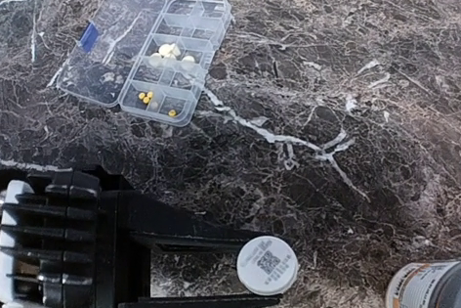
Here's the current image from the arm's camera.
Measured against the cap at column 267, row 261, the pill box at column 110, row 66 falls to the left in the image.
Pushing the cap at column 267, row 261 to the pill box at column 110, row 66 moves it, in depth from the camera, farther
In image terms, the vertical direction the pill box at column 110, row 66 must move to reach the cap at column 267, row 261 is down.
